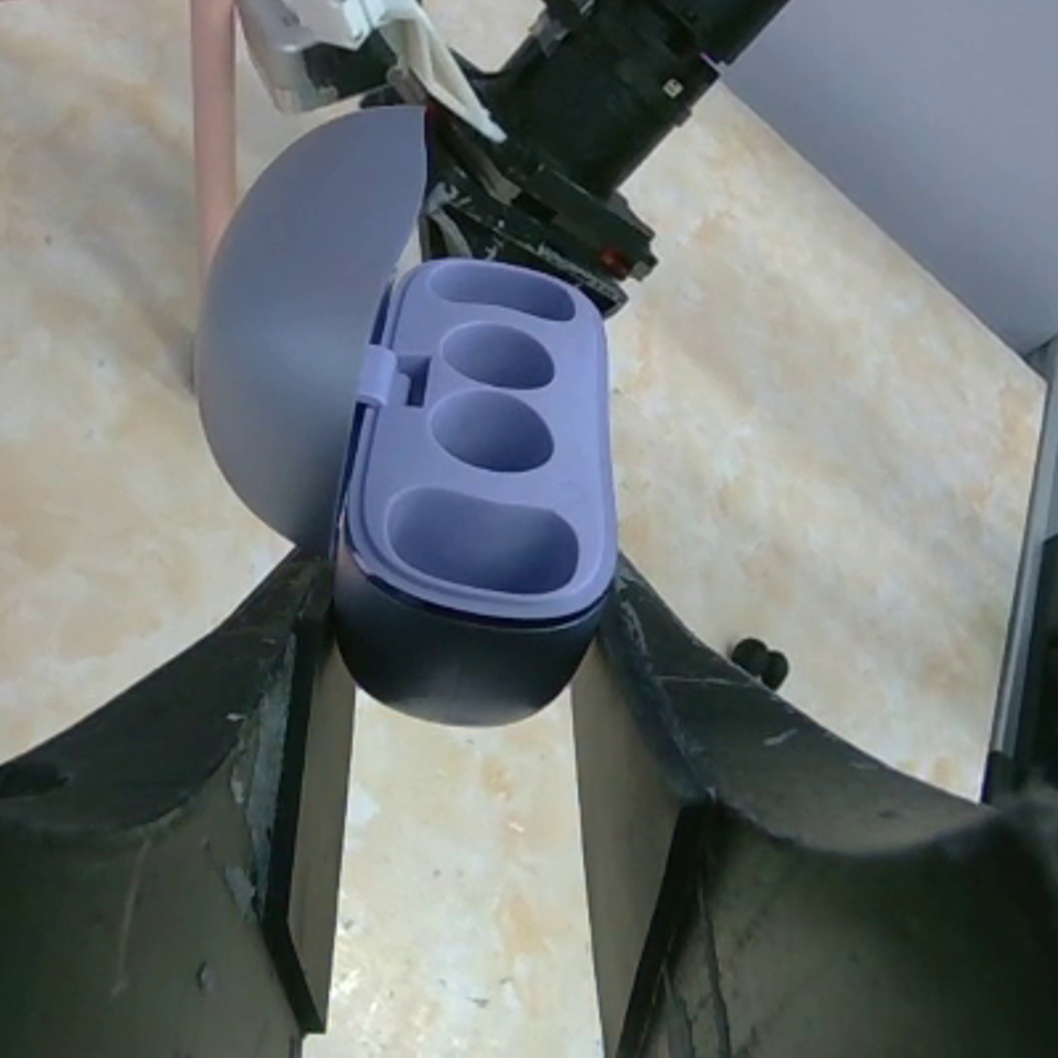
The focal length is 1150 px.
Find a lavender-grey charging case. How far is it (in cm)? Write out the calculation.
Position in the image: (404, 393)
Edge pixels: (266, 170), (580, 658)
Span in pixels = √((580 − 266)² + (658 − 170)²) = 580 px
Actual span ≈ 5.8 cm
Distance from the camera = focal length × actual span / span in pixels = 1150 × 5.8 / 580 = 11.5 cm
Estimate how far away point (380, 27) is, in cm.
31.7
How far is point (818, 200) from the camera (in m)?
0.744
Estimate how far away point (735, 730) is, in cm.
8.5
